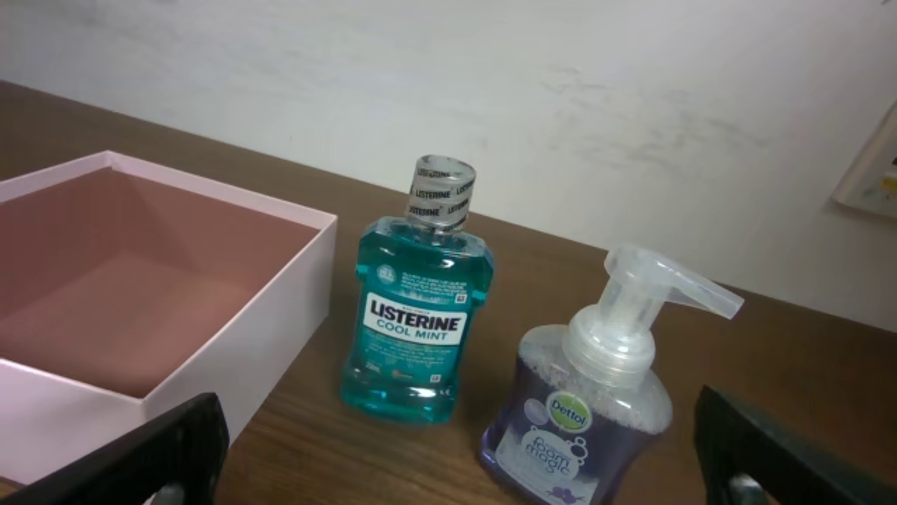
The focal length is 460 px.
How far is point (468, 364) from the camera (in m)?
0.37
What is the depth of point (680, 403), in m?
0.38
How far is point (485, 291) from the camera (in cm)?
25.9
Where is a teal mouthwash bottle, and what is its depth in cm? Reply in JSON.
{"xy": [425, 261], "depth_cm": 23.8}
